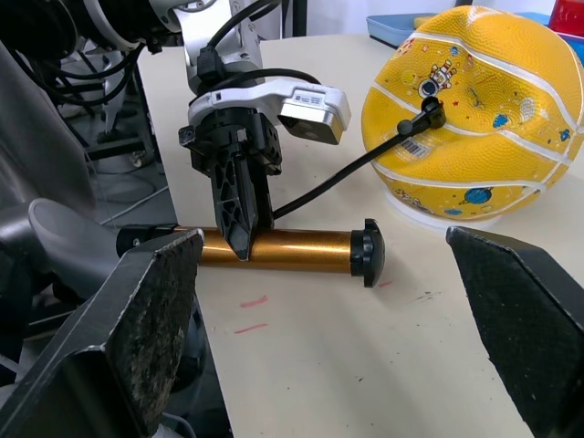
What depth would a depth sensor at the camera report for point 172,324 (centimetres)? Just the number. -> 7.9
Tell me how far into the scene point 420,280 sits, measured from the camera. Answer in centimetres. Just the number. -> 26.7
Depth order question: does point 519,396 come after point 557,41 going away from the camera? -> No.
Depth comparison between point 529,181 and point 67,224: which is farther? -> point 67,224
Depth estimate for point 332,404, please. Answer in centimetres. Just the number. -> 19.9
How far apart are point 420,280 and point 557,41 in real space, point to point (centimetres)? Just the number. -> 18.5
